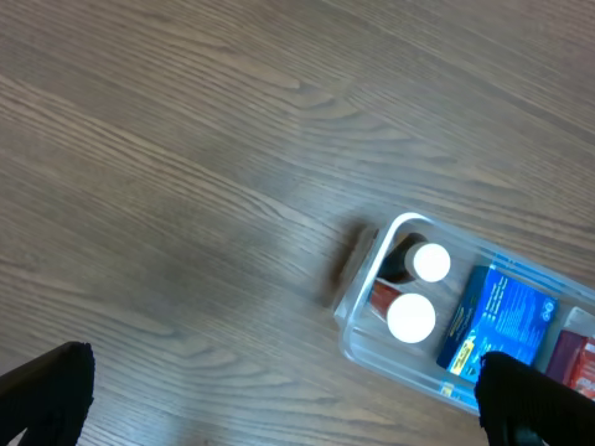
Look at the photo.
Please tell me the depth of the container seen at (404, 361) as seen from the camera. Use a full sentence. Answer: From the lens, the container seen at (404, 361) is about 0.42 metres away.
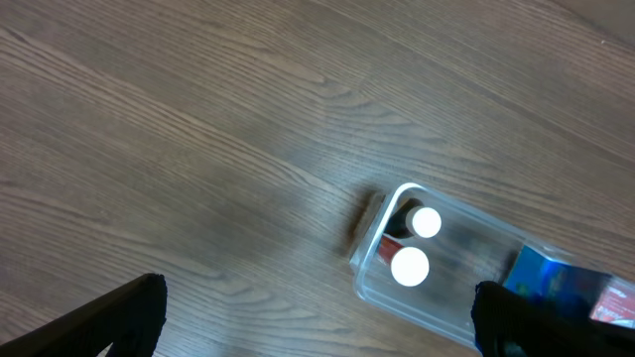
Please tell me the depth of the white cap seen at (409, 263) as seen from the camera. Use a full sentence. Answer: From the lens, the white cap seen at (409, 263) is about 0.28 metres away.
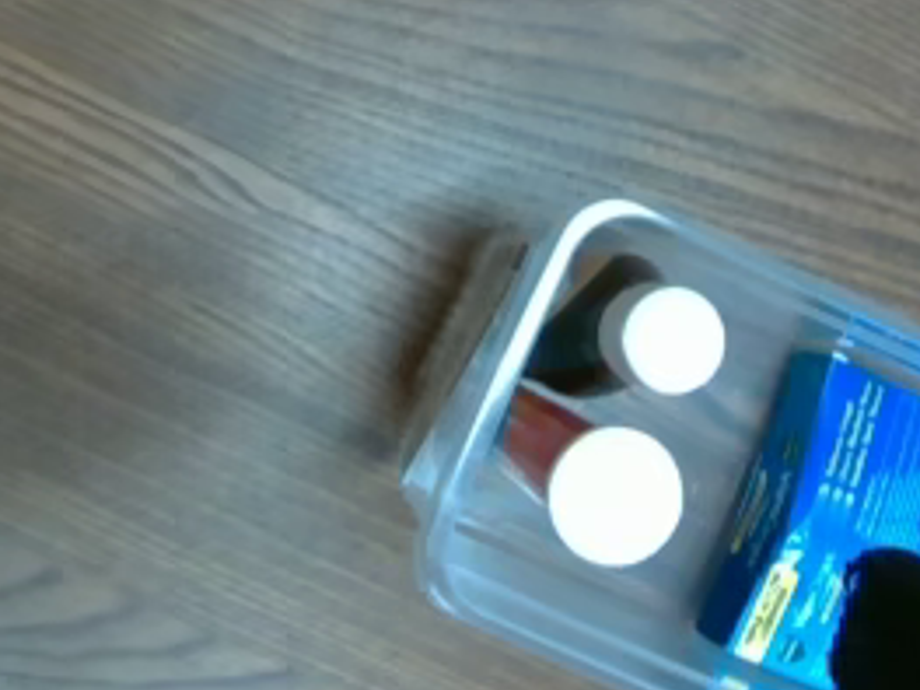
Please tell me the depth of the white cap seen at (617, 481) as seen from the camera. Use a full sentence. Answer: From the lens, the white cap seen at (617, 481) is about 0.28 metres away.
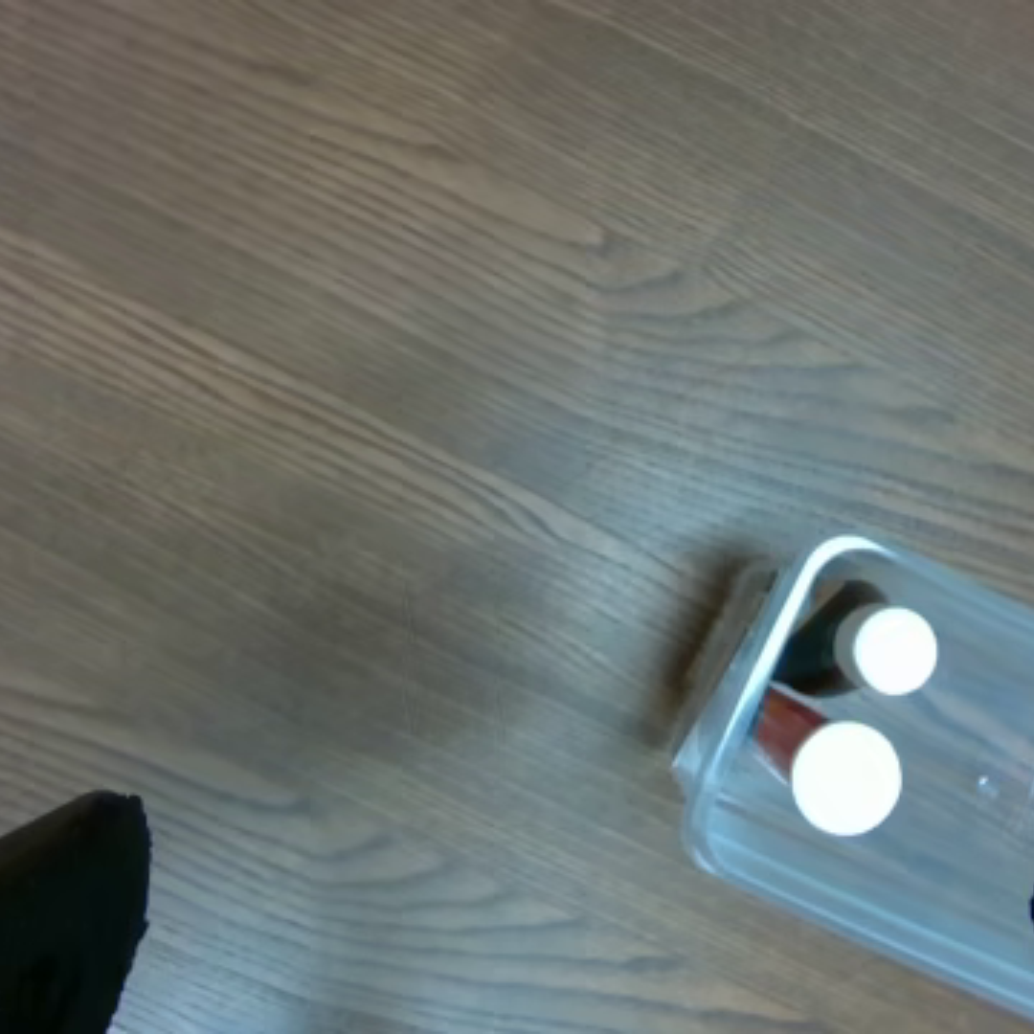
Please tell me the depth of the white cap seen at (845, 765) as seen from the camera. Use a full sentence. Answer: From the lens, the white cap seen at (845, 765) is about 0.28 metres away.
